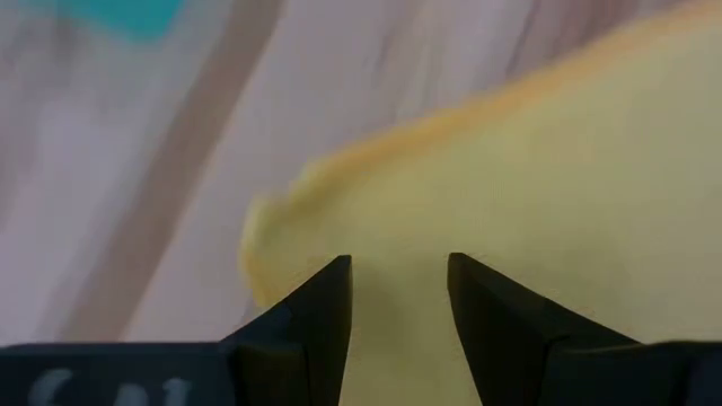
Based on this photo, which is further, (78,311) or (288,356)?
(78,311)

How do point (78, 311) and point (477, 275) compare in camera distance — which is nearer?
point (477, 275)

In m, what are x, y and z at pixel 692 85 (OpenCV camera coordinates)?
(0.104, -0.039, 0.114)

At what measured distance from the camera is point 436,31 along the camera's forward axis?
14.1cm

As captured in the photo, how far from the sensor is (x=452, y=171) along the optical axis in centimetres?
12.4

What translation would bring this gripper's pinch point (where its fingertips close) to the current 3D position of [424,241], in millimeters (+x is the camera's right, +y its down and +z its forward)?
(10, -7, 12)

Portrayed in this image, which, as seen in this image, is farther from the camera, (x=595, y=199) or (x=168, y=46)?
(x=168, y=46)

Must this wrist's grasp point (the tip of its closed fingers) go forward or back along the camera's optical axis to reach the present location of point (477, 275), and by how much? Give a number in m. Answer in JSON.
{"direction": "back", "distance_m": 0.022}

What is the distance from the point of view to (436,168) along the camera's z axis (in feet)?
0.411

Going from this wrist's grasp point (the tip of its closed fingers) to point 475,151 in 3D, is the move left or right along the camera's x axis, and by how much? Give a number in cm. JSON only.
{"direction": "right", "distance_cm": 2.7}

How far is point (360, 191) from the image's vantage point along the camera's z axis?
0.130 meters

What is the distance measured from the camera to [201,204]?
0.489 feet

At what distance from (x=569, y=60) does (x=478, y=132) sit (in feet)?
0.135

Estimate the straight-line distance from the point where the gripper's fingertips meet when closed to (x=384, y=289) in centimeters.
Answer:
1.5

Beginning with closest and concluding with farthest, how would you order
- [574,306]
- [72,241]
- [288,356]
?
1. [288,356]
2. [574,306]
3. [72,241]

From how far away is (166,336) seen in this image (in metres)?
0.140

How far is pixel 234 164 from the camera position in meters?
0.149

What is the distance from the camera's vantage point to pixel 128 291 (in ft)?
0.488

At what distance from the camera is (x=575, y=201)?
11.3cm

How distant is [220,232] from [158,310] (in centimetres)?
3.9

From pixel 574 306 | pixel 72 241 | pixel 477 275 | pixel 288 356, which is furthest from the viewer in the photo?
pixel 72 241

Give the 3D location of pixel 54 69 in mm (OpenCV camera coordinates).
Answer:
(-161, -72, 188)

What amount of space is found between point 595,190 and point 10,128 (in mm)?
267

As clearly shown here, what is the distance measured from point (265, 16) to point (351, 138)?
0.244 ft

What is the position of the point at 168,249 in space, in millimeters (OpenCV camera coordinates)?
(-80, 17, 148)

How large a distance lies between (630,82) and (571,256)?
0.203ft

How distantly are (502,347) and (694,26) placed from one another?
12.7 cm
